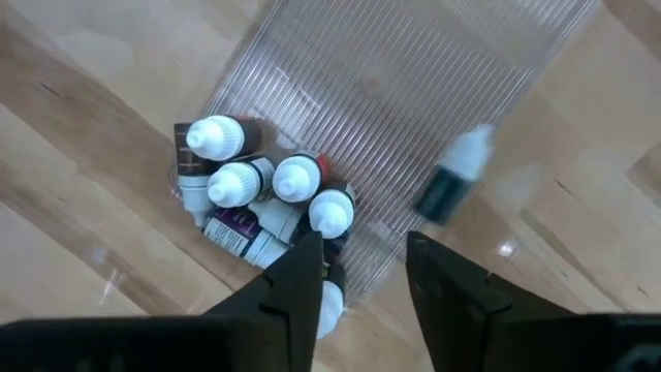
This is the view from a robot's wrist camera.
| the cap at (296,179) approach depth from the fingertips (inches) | 0.8 |
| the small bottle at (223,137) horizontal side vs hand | left |
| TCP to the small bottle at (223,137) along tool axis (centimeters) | 3.1 |
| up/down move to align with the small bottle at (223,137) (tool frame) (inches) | 1.1 up |
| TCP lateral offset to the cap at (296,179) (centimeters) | 2.5 to the left |
